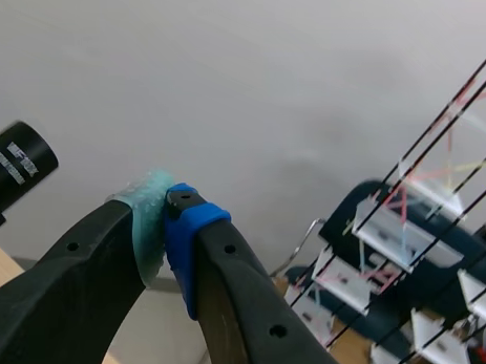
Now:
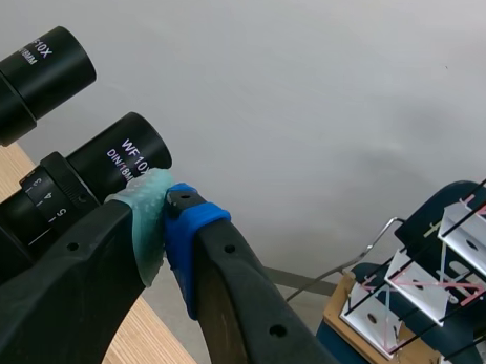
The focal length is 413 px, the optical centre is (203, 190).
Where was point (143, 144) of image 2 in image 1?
[29, 147]
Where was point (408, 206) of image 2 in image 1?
[327, 207]
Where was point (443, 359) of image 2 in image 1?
[374, 345]
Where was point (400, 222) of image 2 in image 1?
[322, 224]
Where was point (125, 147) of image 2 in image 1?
[10, 149]
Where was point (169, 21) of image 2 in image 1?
[84, 49]
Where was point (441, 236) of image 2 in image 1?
[355, 231]
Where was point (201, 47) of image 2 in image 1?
[117, 73]
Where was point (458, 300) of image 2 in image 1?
[377, 289]
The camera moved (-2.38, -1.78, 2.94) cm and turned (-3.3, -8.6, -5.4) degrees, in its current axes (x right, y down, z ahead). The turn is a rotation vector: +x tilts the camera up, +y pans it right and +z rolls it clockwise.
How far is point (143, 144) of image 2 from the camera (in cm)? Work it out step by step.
In image 1: (29, 147)
Lens distortion: small
Without the rotation = (29, 147) rotated by (3.3, 8.6, 5.4) degrees = (103, 113)
Shift in x = 103 − 143 = -40 px
Pixels from centre = 103 − 203 = -100 px
Depth = (focal length × move right − pixels from centre × move ahead) / shift = (413 × (-2.38) − (-100) × 2.94) / (-40) = (-982.94 − (-294)) / (-40) = -688.94 / (-40) = 17.2 cm
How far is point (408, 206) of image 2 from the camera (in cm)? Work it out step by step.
In image 1: (327, 207)
Lens distortion: small
Without the rotation = (327, 207) rotated by (3.3, 8.6, 5.4) degrees = (397, 199)
Shift in x = 397 − 408 = -11 px
Pixels from centre = 397 − 203 = 194 px
Depth = (focal length × move right − pixels from centre × move ahead) / shift = (413 × (-2.38) − 194 × 2.94) / (-11) = (-982.94 − 570.36) / (-11) = -1553.3 / (-11) = 141.2 cm
